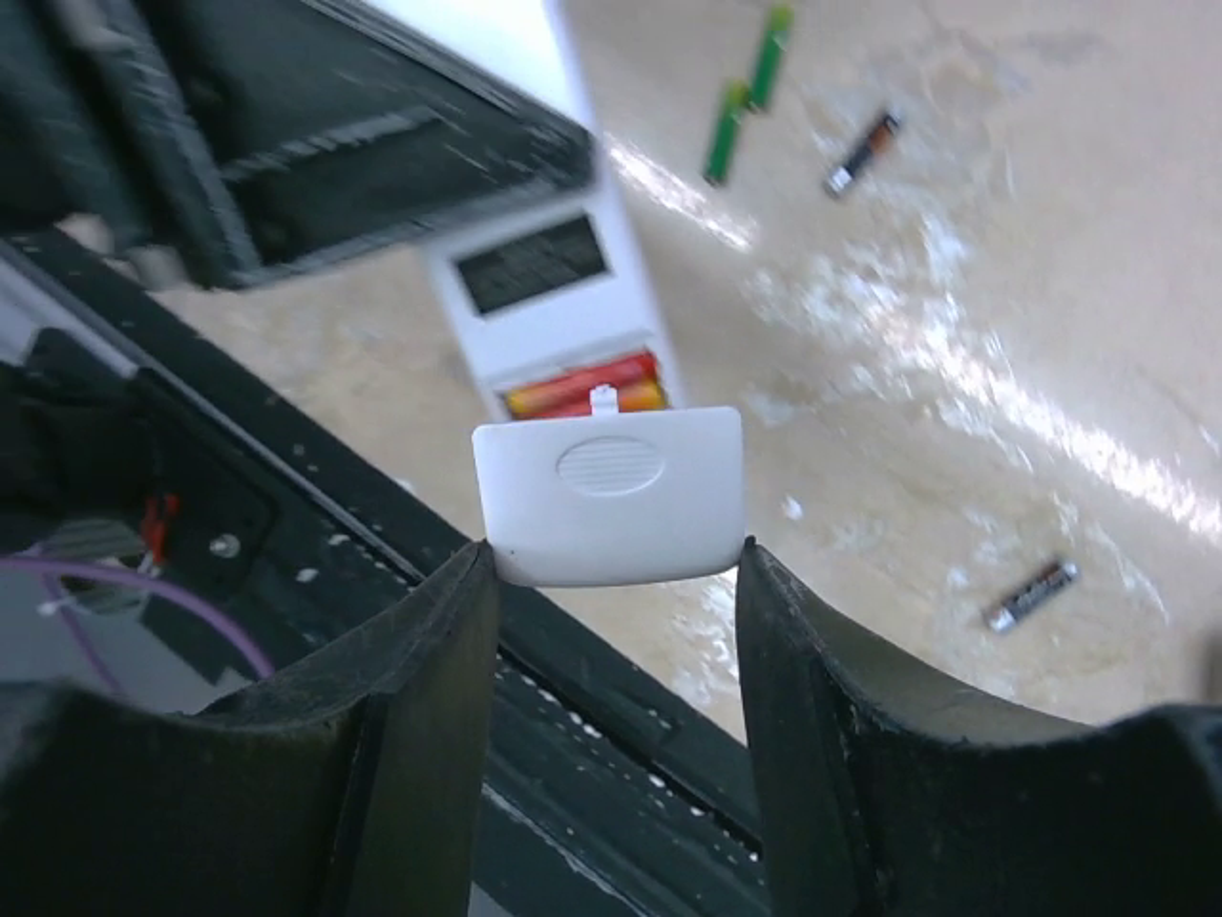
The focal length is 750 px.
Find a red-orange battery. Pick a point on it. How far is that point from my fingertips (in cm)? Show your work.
Where the fingertips would meet: pixel (619, 560), depth ≈ 14.9 cm
Red-orange battery: pixel (545, 396), depth ≈ 20.8 cm
Ahead = object depth − fingertip depth = 20.8 − 14.9 = 5.9 cm
Right of the fingertips ≈ -2.1 cm
Down from the fingertips ≈ -3.8 cm
Distance = √(ahead² + right² + down²) = √(5.9² + (-2.1)² + (-3.8)²) = 7.3 cm
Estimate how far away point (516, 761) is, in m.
0.389
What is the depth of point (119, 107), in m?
0.146
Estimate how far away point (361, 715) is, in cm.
6.9
